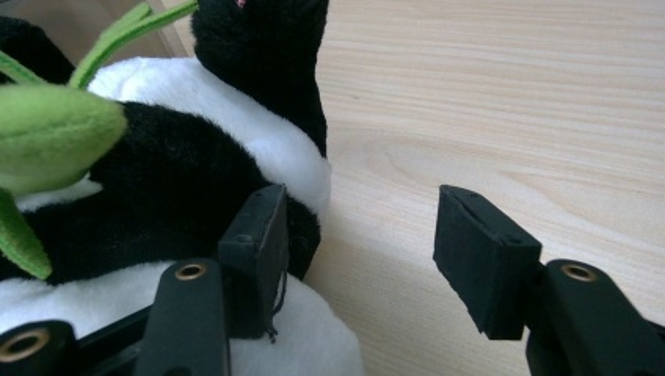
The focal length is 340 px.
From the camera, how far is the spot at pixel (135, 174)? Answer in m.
Approximately 0.080 m.
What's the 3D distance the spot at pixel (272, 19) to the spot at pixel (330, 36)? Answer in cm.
Estimated: 20.9 cm.
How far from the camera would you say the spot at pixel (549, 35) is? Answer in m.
Depth: 0.254 m.
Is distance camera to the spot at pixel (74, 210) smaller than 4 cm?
no
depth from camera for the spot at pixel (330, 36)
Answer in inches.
Somewhere near 11.9 in.
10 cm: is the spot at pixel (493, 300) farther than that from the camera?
no
